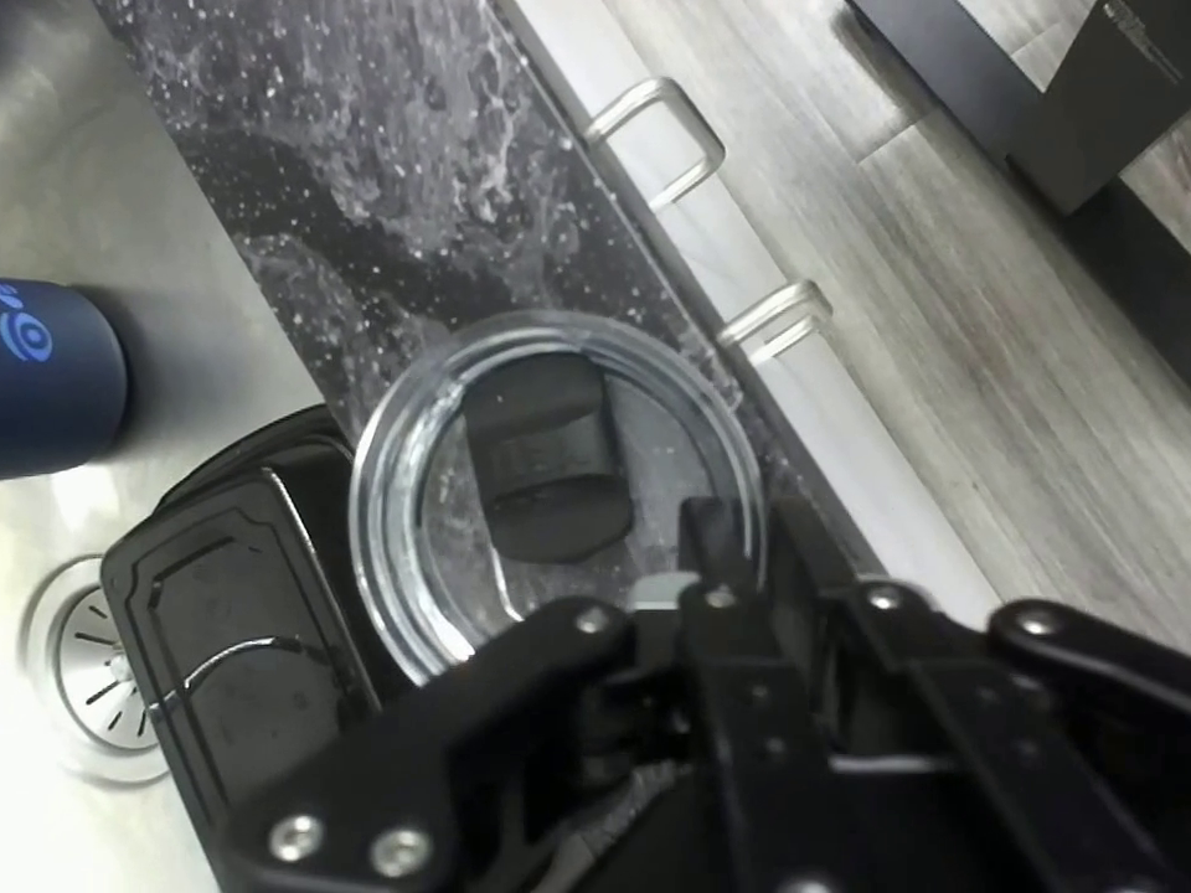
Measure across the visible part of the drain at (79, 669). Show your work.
True size ≈ 10.9 cm
Endpoints: (50, 578), (116, 782)
Apparent size = √((116 - 50)² + (782 - 578)²) = 214 px
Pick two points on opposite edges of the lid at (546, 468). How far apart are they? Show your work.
True size ≈ 8.8 cm
Endpoints: (351, 537), (726, 405)
Apparent size = √((726 - 351)² + (537 - 405)²) = 398 px
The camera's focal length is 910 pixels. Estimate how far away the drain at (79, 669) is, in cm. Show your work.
Distance = focal length × true size / apparent size = 910 × 10.9 / 214 = 46.4 cm
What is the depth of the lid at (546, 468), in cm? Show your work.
Distance = focal length × true size / apparent size = 910 × 8.8 / 398 = 20.1 cm
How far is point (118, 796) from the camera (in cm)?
45.9
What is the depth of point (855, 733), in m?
0.128
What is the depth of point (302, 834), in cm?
8.3
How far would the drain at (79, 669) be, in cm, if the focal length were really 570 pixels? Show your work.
Distance = focal length × true size / apparent size = 570 × 10.9 / 214 = 29.0 cm
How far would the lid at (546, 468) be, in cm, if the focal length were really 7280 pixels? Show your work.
Distance = focal length × true size / apparent size = 7280 × 8.8 / 398 = 161.0 cm
